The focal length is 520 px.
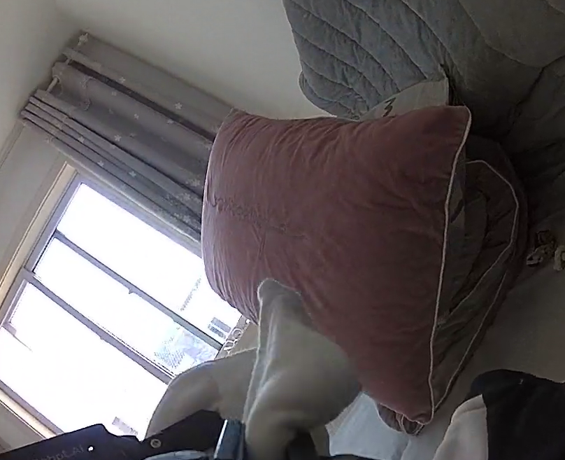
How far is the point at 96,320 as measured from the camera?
2.708 m

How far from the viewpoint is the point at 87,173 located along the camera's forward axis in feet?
8.316

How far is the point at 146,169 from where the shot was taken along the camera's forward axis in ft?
8.119

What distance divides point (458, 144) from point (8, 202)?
2647mm

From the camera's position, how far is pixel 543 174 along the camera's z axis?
0.733 m

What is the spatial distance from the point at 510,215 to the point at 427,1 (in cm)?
34.0

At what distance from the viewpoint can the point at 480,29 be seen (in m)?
0.609

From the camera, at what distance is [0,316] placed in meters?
2.686

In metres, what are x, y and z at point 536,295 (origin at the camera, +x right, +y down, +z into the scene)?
(0.323, 0.073, 0.603)

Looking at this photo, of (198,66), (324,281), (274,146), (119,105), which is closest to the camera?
(324,281)

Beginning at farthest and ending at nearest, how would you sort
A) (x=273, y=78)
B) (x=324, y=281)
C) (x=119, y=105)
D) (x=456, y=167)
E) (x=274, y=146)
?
(x=119, y=105) → (x=273, y=78) → (x=274, y=146) → (x=324, y=281) → (x=456, y=167)

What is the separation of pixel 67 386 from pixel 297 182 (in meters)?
2.474

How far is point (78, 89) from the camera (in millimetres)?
2564

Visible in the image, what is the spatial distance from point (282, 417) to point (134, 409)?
2786 millimetres

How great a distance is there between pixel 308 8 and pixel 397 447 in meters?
0.824

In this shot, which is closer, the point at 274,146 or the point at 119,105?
the point at 274,146

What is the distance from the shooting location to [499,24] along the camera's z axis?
570mm

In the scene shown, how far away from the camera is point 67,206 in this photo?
275.8 cm

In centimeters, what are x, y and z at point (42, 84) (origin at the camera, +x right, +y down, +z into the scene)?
(-129.5, -83.8, 258.0)

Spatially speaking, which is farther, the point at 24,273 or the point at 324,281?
the point at 24,273

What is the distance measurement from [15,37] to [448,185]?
7.800 ft

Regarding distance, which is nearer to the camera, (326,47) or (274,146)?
(274,146)

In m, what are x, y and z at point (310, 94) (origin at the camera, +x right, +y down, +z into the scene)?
(0.073, -0.358, 1.339)
